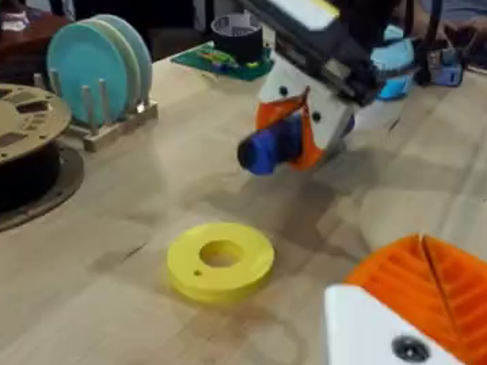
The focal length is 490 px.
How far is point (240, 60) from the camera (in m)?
0.814
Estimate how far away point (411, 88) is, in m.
0.808
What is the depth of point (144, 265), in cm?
42.0
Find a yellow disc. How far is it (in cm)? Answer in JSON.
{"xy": [221, 253], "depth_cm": 43.2}
